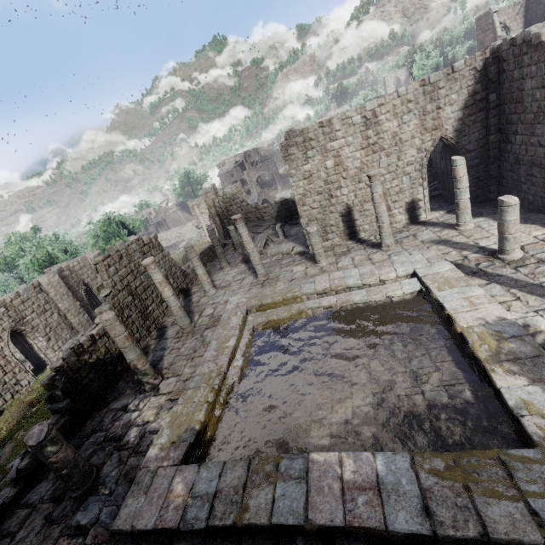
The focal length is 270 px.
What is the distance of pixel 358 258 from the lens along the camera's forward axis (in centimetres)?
1422

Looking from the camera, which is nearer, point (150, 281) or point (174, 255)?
point (150, 281)

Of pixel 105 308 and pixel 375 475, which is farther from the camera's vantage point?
pixel 105 308

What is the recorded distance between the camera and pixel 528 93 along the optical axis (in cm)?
1083

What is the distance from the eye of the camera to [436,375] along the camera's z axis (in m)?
7.09

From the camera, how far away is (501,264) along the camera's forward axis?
31.9 ft

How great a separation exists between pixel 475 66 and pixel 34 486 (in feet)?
77.0

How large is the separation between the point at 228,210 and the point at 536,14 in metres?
36.9

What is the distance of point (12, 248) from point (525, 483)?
54.0 metres

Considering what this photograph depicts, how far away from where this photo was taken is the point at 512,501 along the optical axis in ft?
13.6

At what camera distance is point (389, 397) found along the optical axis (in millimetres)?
7008

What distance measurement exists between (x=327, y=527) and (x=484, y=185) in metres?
16.9

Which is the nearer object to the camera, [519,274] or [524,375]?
[524,375]

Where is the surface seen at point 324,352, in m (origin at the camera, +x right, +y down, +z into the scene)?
(1.79, 2.75, 9.30)

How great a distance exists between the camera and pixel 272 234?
24.0 m

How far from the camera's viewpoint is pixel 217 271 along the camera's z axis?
20.5m

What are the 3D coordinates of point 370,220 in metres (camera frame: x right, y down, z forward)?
(5.81, -3.07, 16.25)

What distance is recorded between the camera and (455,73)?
12.8 metres

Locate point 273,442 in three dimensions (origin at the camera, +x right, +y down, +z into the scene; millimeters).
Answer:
(33, 4403, 7062)

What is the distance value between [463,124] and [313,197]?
8028 millimetres

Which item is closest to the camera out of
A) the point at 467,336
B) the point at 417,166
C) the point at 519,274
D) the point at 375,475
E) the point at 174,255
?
the point at 375,475

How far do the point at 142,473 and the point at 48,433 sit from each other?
2.60m

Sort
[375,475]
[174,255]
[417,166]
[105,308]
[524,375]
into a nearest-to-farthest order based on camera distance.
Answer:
[375,475]
[524,375]
[105,308]
[417,166]
[174,255]
